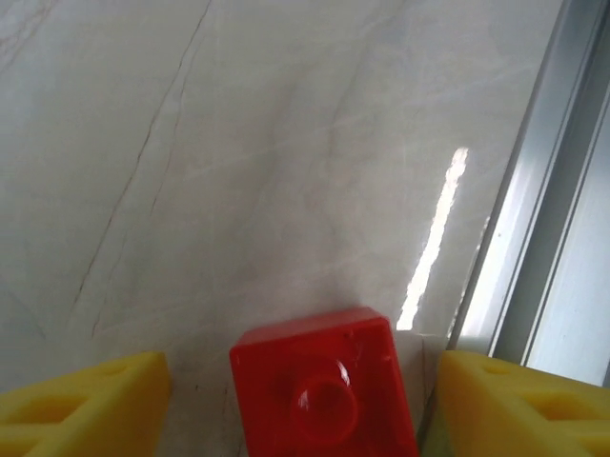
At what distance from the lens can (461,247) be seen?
9.7 centimetres

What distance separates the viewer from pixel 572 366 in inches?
3.72

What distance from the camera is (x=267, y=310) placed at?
96mm

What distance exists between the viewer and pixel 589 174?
0.098m

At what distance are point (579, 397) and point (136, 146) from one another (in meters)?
0.113

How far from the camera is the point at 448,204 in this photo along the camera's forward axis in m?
0.098

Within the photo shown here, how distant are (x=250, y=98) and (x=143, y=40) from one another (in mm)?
34

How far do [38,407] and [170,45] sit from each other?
91mm

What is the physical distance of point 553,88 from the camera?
10.0cm

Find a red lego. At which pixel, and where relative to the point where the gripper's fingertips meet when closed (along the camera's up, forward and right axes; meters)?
(321,392), offset (0.003, -0.020, 0.003)

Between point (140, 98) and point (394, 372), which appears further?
point (140, 98)

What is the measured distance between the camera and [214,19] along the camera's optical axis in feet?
0.337

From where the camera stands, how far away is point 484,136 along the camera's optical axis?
0.326ft

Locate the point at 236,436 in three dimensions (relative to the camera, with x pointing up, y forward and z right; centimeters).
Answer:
(-5.2, 9.3, -1.6)

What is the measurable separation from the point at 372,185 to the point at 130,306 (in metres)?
0.070

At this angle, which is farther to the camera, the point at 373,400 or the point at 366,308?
the point at 366,308

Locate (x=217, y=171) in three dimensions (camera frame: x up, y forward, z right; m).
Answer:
(0.015, 0.099, -0.022)
